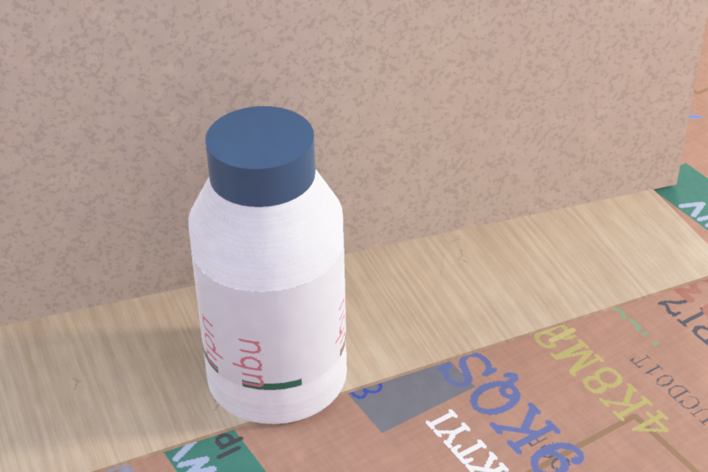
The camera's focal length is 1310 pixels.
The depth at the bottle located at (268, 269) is 0.363 m.
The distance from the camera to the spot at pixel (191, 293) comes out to 0.449 m.
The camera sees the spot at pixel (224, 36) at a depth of 0.395 m.
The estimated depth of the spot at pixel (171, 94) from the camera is 0.402 m.
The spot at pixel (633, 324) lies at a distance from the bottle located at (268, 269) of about 0.140 m.
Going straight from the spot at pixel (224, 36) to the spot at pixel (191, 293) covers 0.098 m.
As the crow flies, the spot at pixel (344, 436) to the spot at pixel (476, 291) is 0.078 m.
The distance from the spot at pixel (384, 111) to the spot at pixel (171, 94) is 0.072 m.
